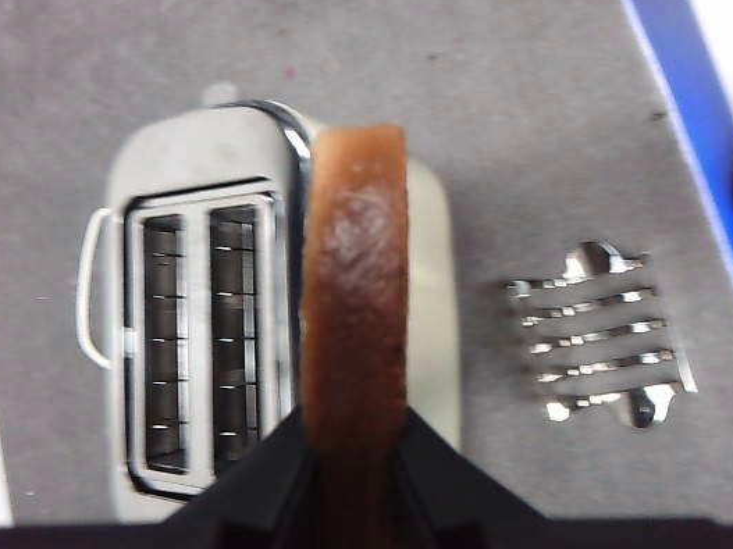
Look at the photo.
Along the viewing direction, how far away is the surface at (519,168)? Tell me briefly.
The surface at (519,168) sits about 43.1 centimeters away.

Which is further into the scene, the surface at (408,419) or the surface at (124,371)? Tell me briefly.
The surface at (124,371), I'd say.

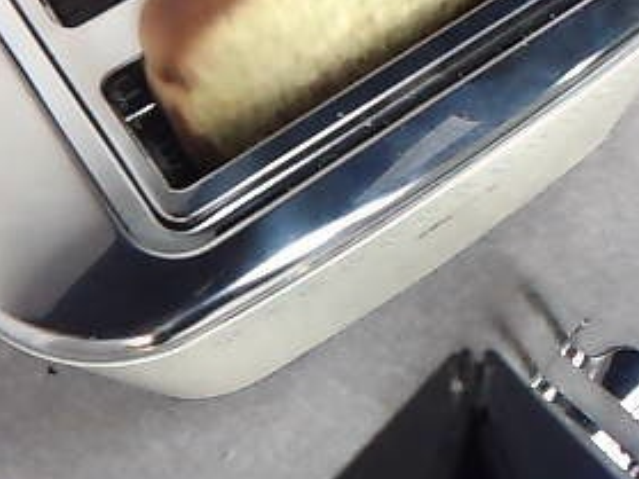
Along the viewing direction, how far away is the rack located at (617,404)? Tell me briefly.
The rack located at (617,404) sits about 43.3 centimeters away.

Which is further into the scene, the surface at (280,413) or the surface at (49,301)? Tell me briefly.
The surface at (280,413), I'd say.

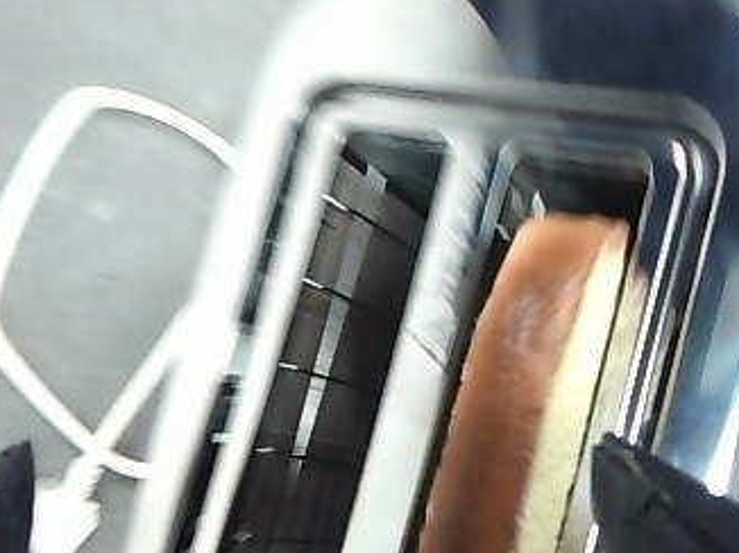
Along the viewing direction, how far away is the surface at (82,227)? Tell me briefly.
The surface at (82,227) sits about 56.9 centimeters away.

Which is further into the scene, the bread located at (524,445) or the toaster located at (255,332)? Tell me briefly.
The toaster, I'd say.

